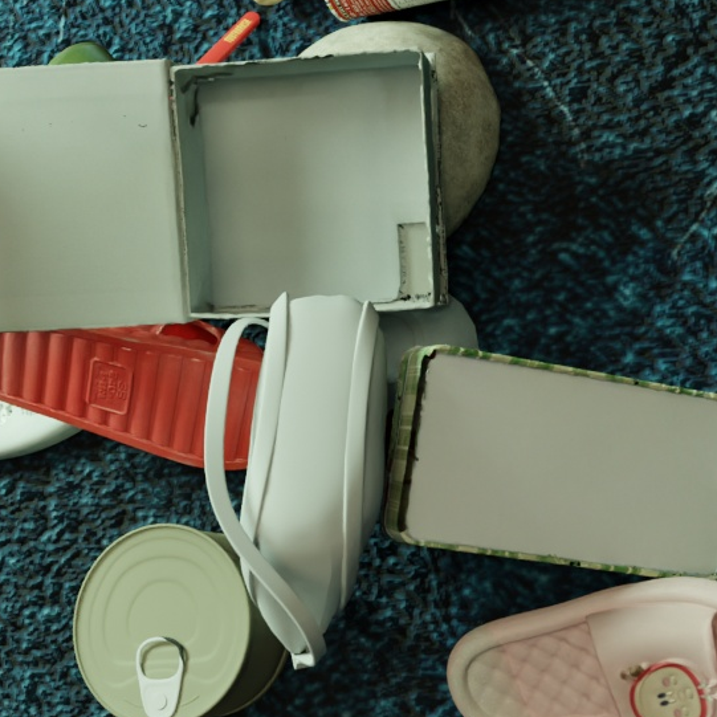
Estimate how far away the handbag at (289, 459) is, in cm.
72.1
